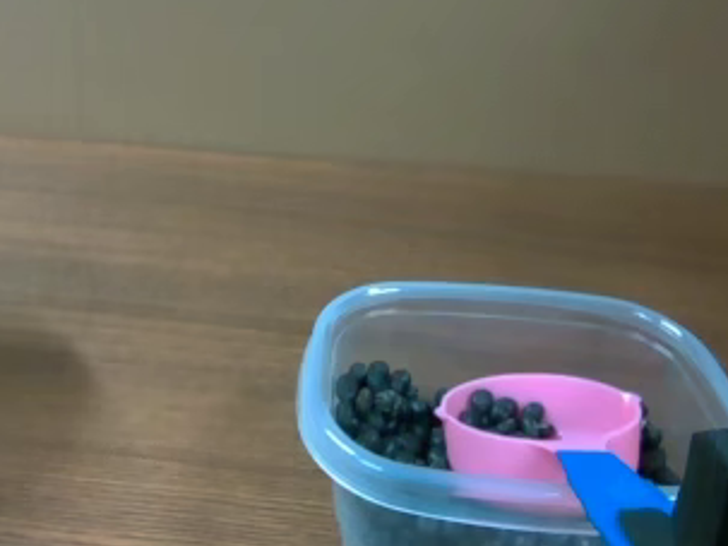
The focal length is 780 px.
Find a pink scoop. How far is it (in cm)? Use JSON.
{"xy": [589, 410], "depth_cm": 31.8}
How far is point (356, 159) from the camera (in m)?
0.638
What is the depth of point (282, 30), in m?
0.596
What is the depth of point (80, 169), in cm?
59.6
